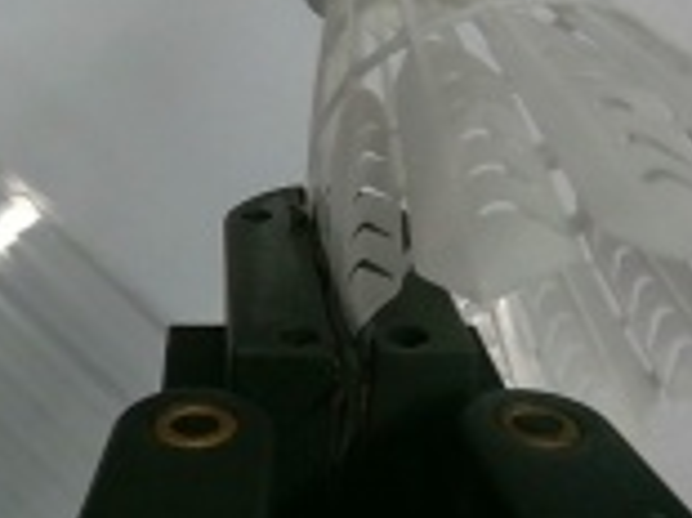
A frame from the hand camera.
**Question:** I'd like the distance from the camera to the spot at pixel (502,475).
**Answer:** 7.2 cm from the camera.

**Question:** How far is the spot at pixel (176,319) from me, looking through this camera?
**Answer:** That's 27.0 cm.

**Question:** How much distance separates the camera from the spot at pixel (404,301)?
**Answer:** I'd say 9.5 cm.

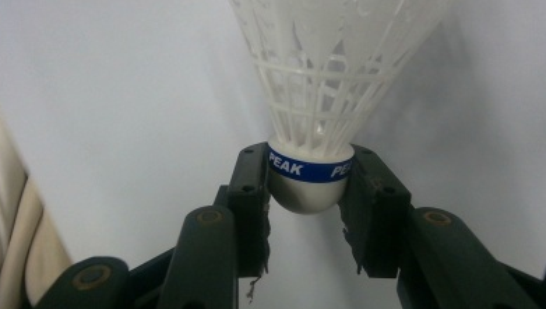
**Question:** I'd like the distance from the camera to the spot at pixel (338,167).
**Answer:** 7.2 cm from the camera.

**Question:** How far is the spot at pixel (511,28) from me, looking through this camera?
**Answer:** That's 11.3 cm.

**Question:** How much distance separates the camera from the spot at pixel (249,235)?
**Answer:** I'd say 7.0 cm.

